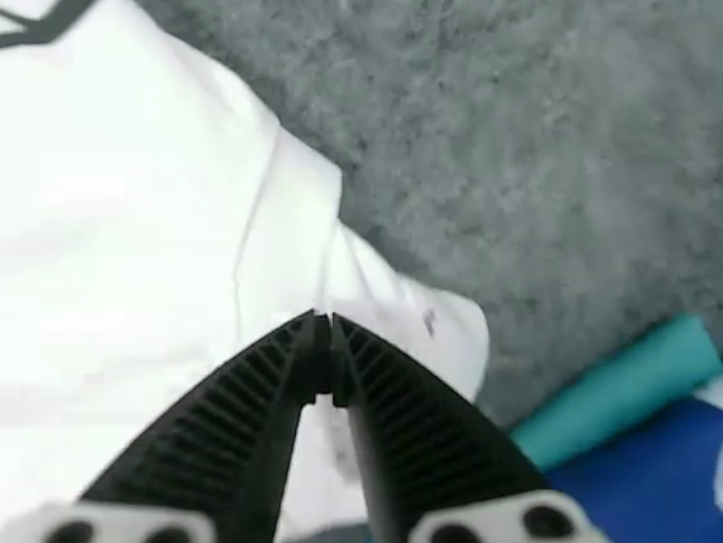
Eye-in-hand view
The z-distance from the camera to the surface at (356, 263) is 13.7 cm.
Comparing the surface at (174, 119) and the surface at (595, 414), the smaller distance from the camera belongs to the surface at (174, 119).
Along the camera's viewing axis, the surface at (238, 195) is 13.1 cm out.
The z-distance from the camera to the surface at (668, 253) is 14.9 cm.
